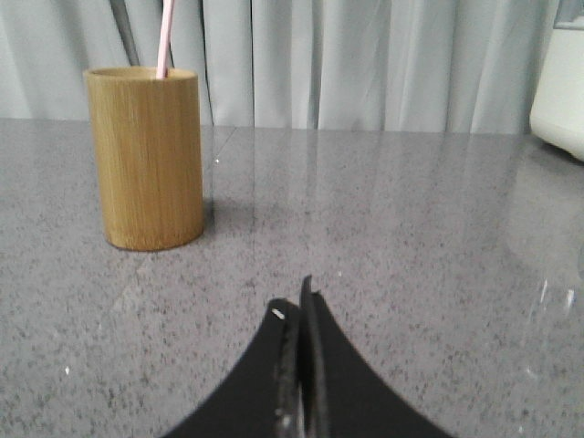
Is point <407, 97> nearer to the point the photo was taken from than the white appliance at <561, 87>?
No.
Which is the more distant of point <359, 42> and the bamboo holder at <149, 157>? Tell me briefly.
Of the two, point <359, 42> and the bamboo holder at <149, 157>, the farther is point <359, 42>.
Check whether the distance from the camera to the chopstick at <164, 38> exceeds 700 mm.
No.
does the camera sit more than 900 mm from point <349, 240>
No.
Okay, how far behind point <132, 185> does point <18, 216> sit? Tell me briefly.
In this image, point <18, 216> is behind point <132, 185> by roughly 80 mm.
